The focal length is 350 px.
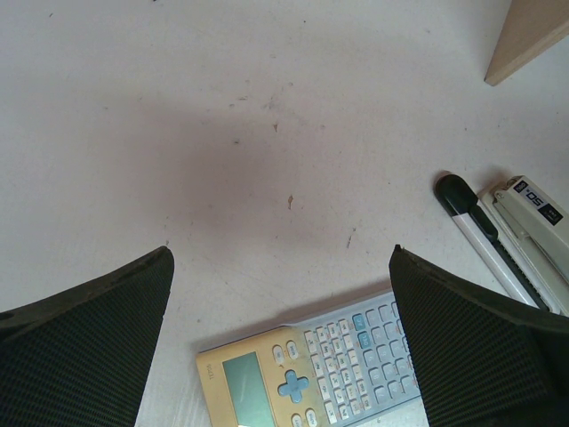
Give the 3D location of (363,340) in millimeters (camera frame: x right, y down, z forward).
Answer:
(56, 91, 249)

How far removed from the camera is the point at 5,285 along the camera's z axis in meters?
0.230

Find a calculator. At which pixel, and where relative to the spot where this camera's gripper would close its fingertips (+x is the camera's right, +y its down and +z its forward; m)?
(312, 365), offset (0.021, 0.087, 0.091)

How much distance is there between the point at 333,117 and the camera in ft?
0.970

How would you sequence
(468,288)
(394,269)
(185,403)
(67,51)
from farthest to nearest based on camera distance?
(67,51) → (185,403) → (394,269) → (468,288)

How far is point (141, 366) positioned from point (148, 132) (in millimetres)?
196

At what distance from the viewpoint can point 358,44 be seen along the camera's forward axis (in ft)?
1.031

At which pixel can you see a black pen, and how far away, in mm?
[472,222], 286 mm

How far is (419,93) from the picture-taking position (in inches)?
12.41

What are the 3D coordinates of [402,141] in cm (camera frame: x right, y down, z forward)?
(10.2, -6.2, 30.3)

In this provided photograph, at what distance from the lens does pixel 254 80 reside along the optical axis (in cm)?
29.0

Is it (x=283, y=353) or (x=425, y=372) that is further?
(x=283, y=353)

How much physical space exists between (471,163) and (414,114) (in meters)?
0.067

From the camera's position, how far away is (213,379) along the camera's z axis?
0.230 metres

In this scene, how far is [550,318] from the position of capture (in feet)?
0.247

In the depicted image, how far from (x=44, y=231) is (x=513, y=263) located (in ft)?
1.184

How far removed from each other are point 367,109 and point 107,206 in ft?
0.734

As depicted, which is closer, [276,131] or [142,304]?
[142,304]

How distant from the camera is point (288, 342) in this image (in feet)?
0.789
